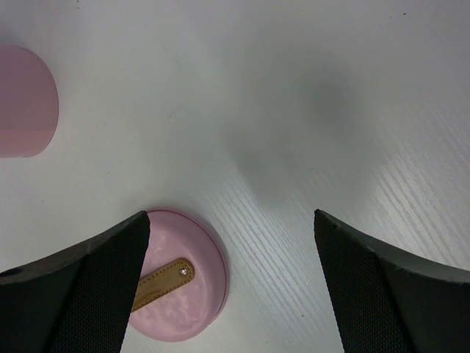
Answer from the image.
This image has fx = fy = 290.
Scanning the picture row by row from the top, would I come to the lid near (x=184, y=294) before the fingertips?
Nope.
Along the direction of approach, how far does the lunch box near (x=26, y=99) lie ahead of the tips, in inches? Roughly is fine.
5 in.
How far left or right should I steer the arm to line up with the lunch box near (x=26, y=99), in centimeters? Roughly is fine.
17 cm left, approximately.
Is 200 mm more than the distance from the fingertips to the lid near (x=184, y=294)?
Yep
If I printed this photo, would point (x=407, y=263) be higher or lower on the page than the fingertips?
In the photo, point (x=407, y=263) appears lower than the fingertips.
